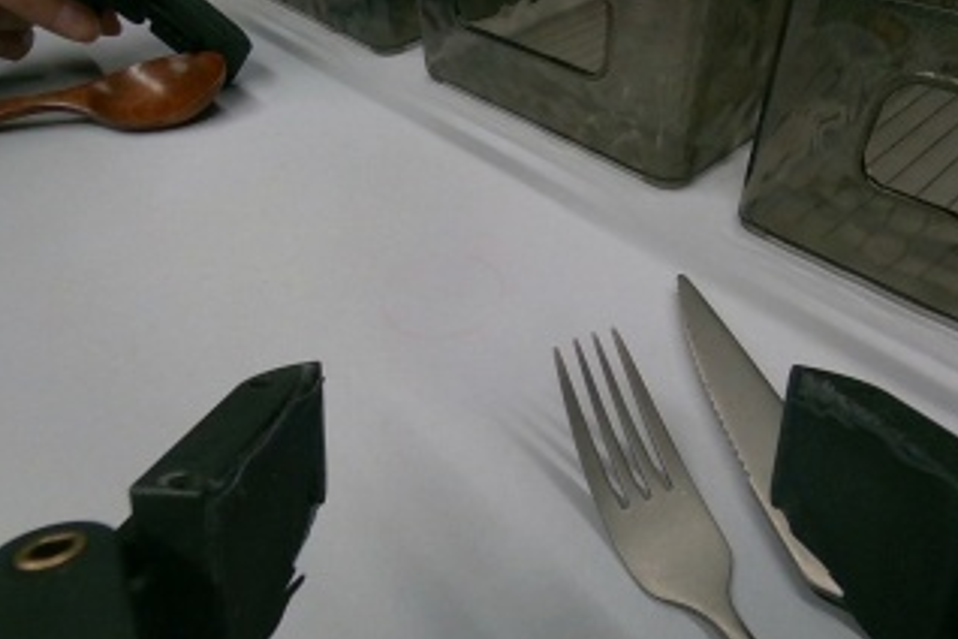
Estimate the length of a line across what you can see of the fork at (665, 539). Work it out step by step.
Actual size ≈ 2.2 cm
Endpoints: (625, 560), (711, 516)
Size in pixels = √((711 − 625)² + (560 − 516)²) = 97 px
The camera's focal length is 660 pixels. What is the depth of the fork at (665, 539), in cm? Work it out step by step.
Distance = focal length × actual size / size in pixels = 660 × 2.2 / 97 = 15.0 cm
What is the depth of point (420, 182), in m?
0.25
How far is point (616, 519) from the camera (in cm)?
14.6
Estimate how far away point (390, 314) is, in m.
0.20
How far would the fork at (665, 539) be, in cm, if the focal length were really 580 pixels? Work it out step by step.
Distance = focal length × actual size / size in pixels = 580 × 2.2 / 97 = 13.2 cm
